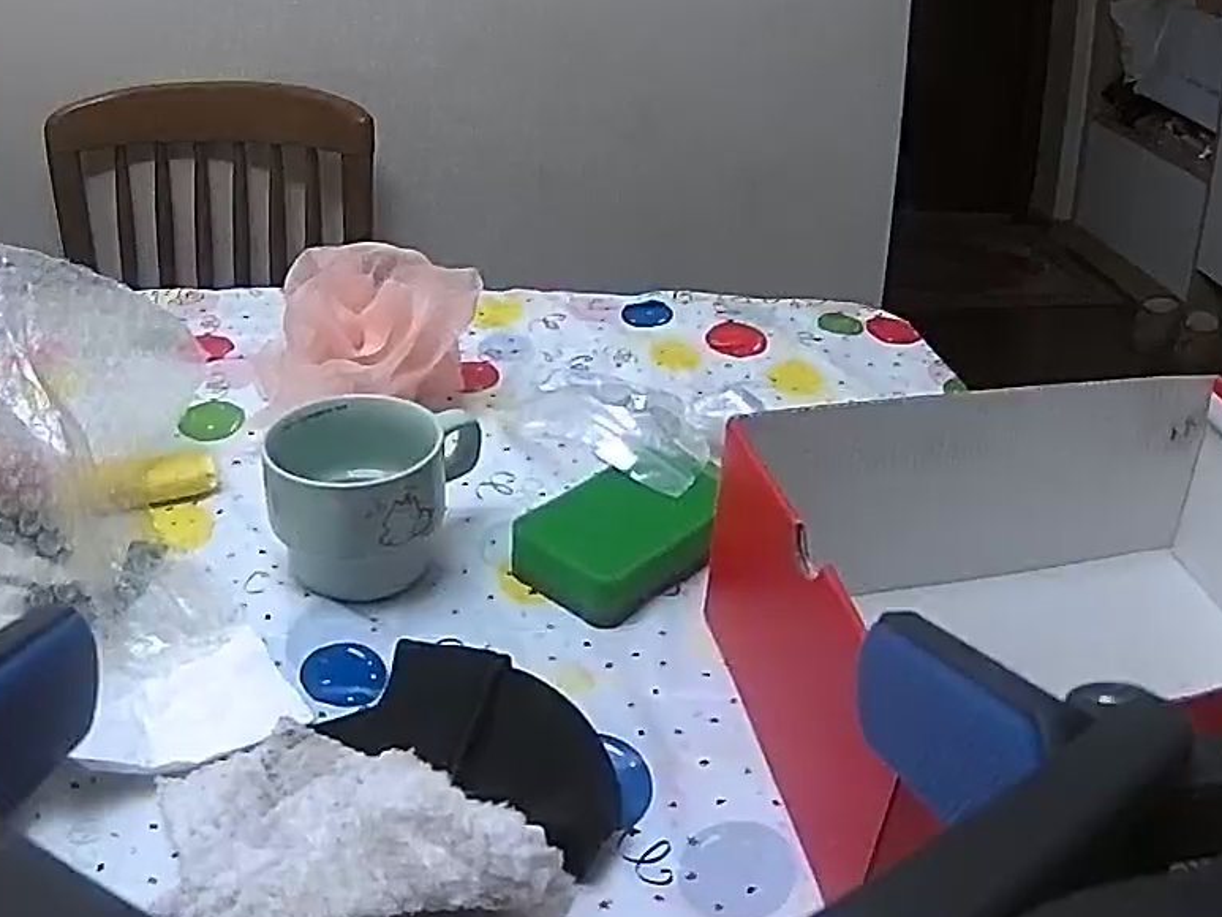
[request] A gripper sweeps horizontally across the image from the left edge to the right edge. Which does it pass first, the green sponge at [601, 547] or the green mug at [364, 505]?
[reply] the green mug
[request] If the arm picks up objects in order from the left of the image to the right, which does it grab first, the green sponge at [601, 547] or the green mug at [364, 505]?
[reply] the green mug
